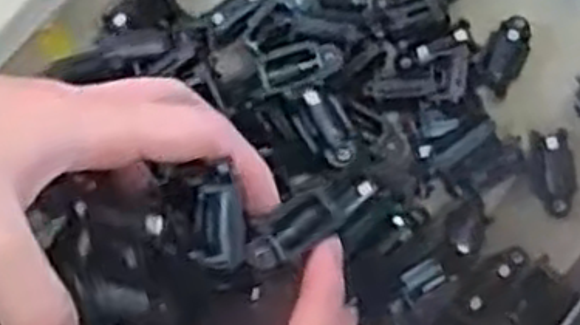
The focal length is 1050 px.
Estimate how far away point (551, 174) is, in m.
0.43
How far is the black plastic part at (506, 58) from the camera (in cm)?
44.5
